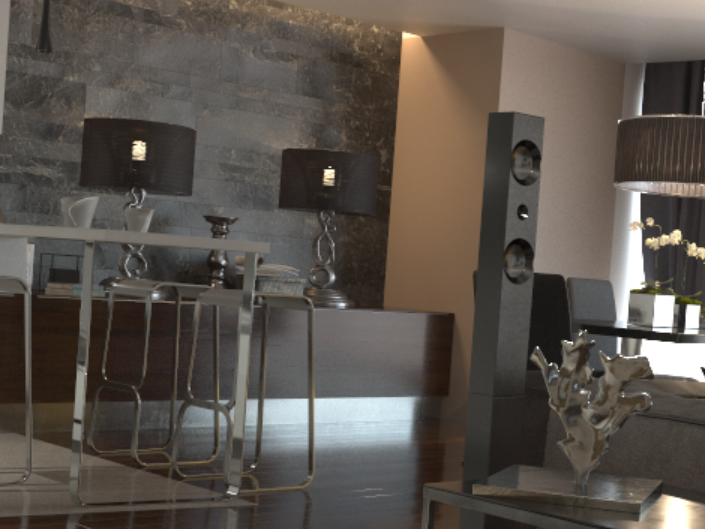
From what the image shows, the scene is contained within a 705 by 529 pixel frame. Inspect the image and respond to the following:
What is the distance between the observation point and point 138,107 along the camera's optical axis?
777cm

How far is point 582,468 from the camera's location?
89.4 inches

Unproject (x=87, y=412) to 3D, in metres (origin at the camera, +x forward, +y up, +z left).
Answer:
(6.90, -0.76, 1.33)

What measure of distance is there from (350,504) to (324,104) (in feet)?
12.9

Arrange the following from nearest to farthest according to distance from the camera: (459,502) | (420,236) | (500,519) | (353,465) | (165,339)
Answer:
(459,502) < (500,519) < (353,465) < (165,339) < (420,236)

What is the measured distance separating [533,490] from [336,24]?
6763 millimetres

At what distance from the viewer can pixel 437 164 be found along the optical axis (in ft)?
28.4

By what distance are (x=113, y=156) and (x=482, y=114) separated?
7.96ft

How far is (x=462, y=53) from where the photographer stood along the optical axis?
27.9 ft

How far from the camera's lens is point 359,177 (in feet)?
26.3

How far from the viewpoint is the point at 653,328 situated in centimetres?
561

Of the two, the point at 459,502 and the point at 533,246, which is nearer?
the point at 459,502

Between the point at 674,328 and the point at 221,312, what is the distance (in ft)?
8.61

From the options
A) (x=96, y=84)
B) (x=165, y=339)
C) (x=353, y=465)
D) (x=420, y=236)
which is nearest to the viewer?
(x=353, y=465)

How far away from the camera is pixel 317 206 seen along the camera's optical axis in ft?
26.1

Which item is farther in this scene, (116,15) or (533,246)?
(116,15)

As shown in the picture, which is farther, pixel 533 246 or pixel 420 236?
pixel 420 236

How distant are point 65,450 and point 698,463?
4121 millimetres

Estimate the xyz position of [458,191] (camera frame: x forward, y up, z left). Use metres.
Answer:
(8.48, 0.47, -0.68)

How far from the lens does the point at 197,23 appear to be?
799 cm

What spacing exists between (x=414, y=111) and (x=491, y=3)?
1403 millimetres

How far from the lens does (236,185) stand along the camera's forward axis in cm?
821

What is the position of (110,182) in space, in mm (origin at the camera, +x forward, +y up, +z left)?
(7128, 428, 1251)
